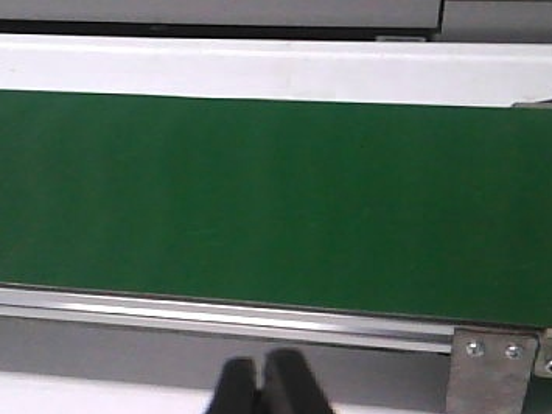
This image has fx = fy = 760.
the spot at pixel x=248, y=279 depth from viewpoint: 0.35 meters
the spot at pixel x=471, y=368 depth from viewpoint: 0.34 meters
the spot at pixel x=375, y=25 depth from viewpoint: 0.61 meters
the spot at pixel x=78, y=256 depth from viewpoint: 0.36 meters
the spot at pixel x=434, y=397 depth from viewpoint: 0.38 meters
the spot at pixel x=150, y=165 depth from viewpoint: 0.41 meters
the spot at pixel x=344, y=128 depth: 0.42 meters
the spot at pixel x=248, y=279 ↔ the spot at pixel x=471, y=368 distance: 0.11 meters
